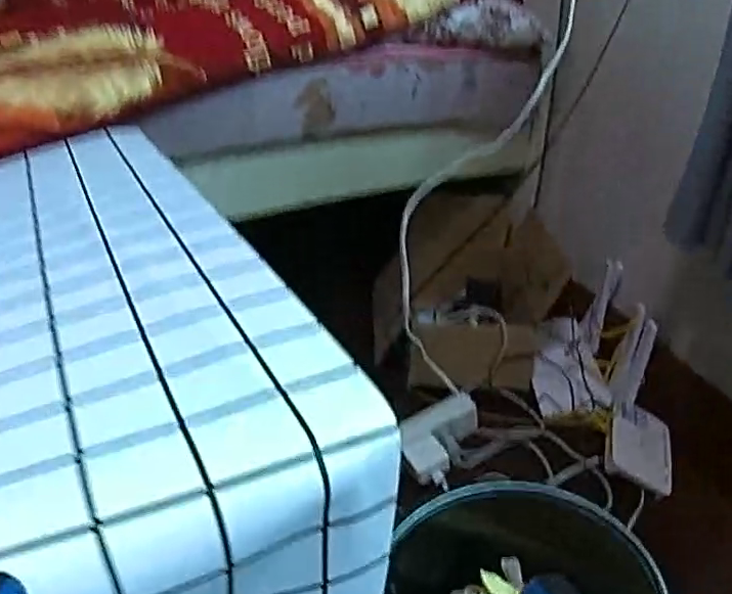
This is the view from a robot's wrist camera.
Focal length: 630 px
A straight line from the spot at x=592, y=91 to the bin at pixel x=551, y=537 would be 774 mm long.
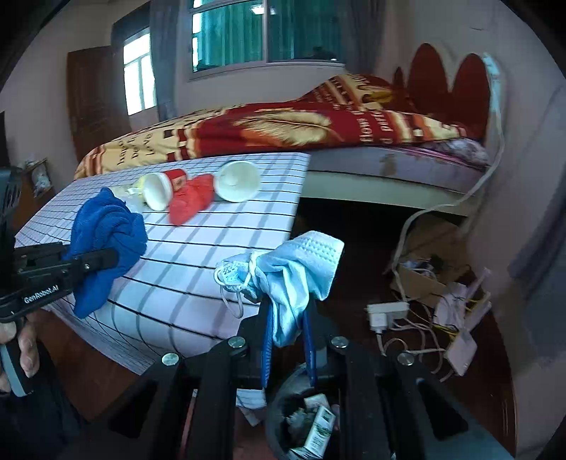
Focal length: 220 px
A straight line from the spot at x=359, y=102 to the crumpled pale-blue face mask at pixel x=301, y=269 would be 1362 mm long.
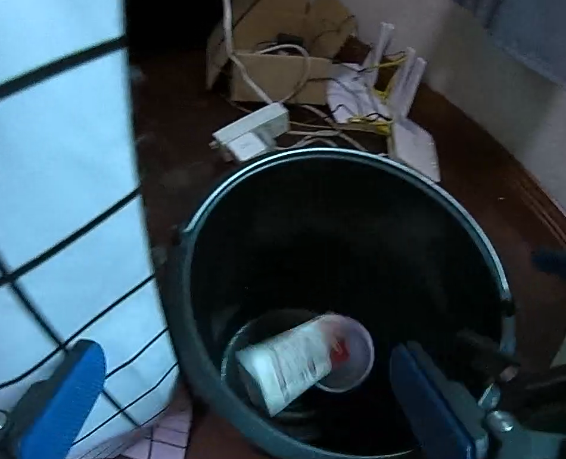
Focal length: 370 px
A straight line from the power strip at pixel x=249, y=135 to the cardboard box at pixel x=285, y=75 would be 182 mm long.
